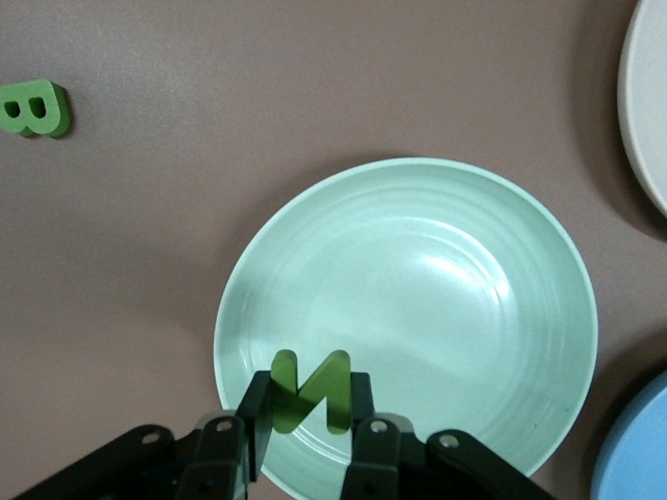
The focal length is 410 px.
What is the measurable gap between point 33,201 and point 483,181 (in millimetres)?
229

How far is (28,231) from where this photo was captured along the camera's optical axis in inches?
8.27

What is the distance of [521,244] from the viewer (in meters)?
0.213

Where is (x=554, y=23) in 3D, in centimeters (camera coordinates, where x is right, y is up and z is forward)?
(11.4, 12.1, 20.9)

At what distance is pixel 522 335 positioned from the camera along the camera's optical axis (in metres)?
0.227

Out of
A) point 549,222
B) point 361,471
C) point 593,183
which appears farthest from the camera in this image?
point 593,183

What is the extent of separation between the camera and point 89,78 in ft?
0.656

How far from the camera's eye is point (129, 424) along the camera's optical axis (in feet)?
0.755

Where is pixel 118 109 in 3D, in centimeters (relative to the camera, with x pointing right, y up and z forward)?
(-11.1, 7.3, 20.3)

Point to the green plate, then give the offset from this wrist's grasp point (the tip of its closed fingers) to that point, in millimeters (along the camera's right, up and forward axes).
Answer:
(448, 271), offset (72, 53, 57)

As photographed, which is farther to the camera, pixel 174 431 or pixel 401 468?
pixel 174 431

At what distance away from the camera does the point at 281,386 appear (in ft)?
0.495

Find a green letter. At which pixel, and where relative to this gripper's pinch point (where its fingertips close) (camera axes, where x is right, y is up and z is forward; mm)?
(310, 388), offset (0, 13, -15)

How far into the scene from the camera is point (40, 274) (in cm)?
21.4

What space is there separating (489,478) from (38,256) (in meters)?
0.233

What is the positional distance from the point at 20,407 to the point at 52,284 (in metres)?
0.074

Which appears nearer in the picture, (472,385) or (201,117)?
(201,117)

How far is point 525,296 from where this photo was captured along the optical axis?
22.2 centimetres

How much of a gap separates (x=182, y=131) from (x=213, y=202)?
1.53 inches
